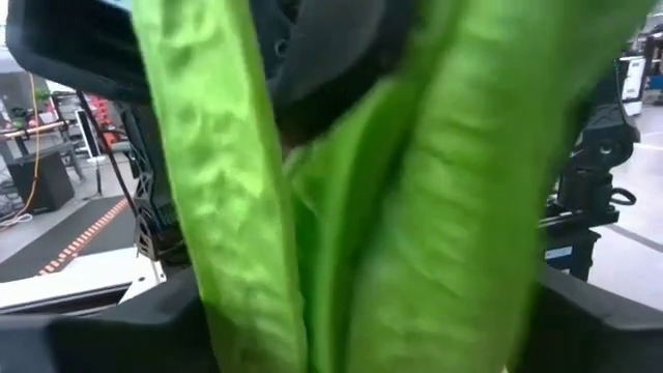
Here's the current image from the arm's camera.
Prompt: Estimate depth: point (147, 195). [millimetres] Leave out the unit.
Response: 372

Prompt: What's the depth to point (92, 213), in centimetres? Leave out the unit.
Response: 304.2

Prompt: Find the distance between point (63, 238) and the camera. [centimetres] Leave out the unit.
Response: 259.7

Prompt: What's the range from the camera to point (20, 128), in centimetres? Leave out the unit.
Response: 333.0

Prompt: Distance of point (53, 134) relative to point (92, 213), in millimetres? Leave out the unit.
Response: 1222

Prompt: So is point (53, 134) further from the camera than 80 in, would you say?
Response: yes

